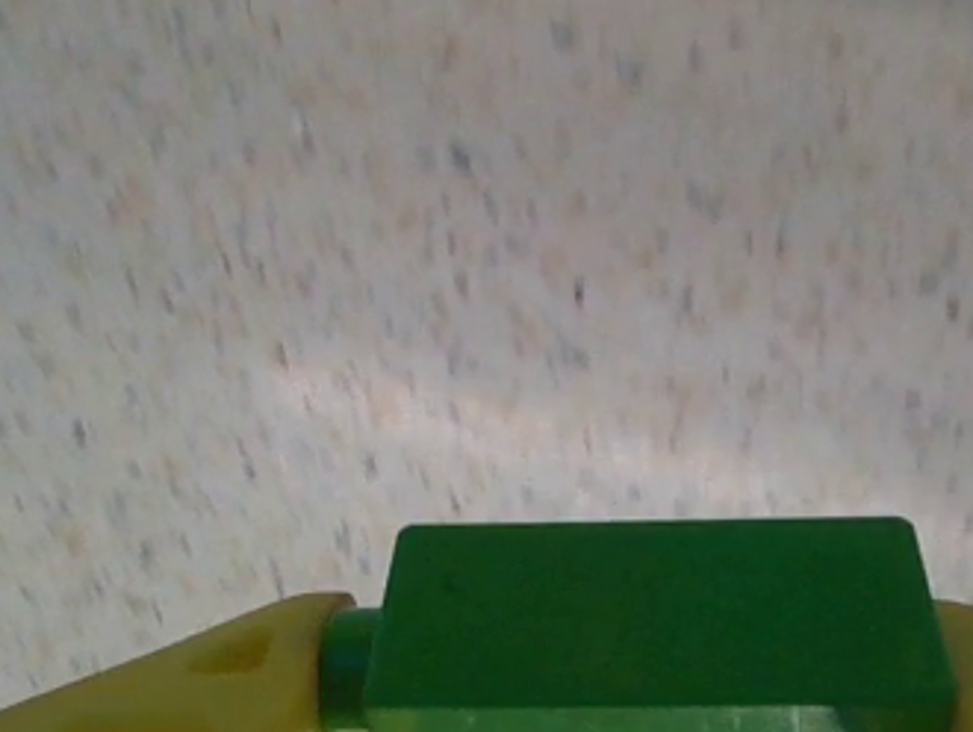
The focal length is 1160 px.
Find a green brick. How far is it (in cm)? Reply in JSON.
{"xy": [658, 724], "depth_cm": 7.5}
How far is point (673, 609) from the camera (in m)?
0.078
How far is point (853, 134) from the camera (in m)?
0.176
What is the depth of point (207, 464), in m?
0.216
